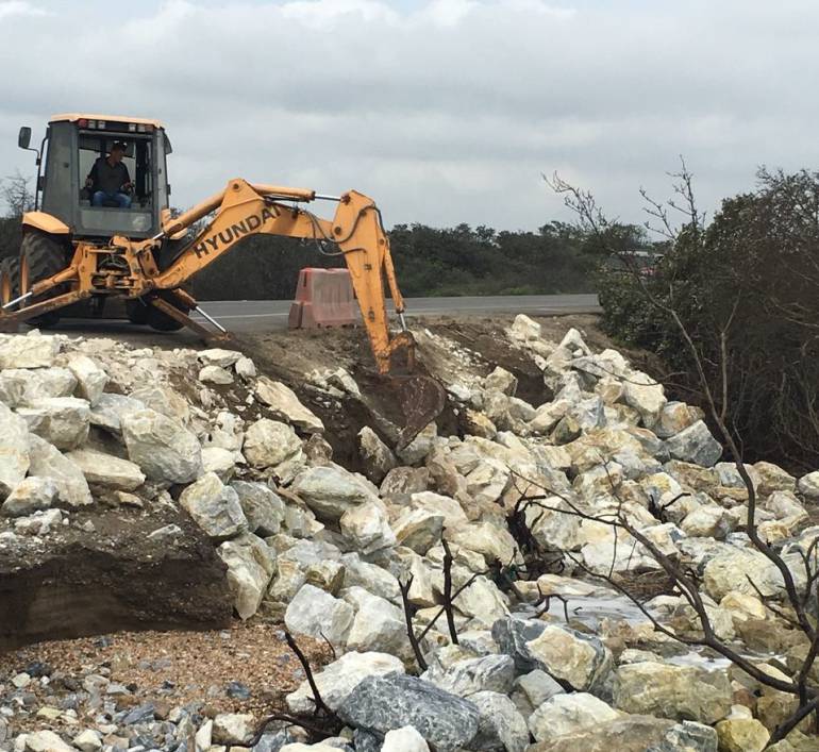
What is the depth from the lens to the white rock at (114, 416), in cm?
849.2
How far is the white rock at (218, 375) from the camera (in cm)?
1065.6
